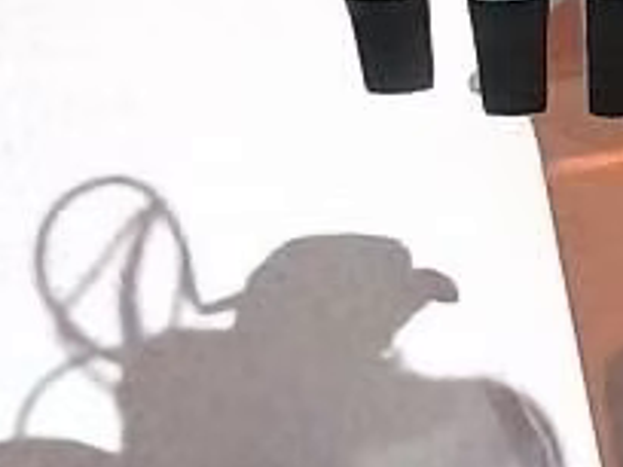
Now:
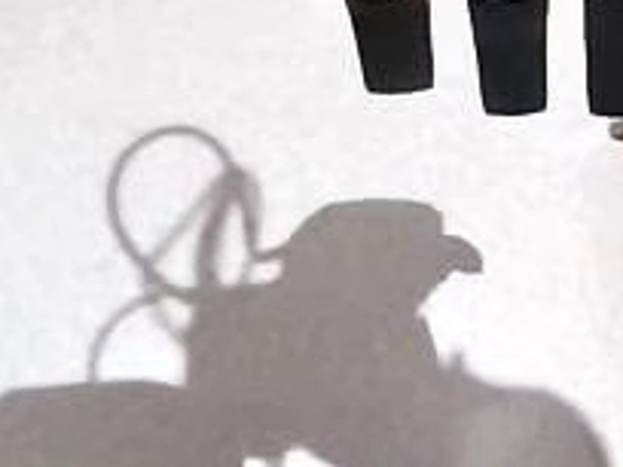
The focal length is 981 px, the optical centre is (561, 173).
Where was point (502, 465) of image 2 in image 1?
[403, 437]
